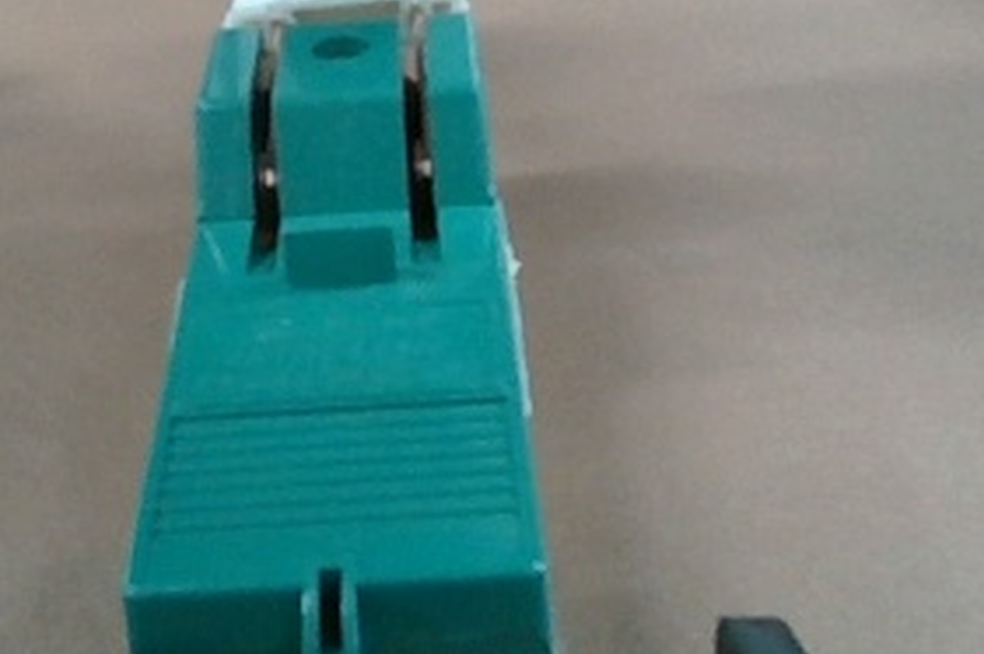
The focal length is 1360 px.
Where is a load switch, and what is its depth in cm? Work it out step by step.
Location: (344, 379)
Opposite edges: (167, 375), (523, 349)
Span in the image = √((523 - 167)² + (375 - 349)²) = 357 px
Actual span ≈ 4.3 cm
Distance = focal length × actual span / span in the image = 1360 × 4.3 / 357 = 16.4 cm
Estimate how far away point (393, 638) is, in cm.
13.6
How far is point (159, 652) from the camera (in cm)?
13.7
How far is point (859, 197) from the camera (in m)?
0.246
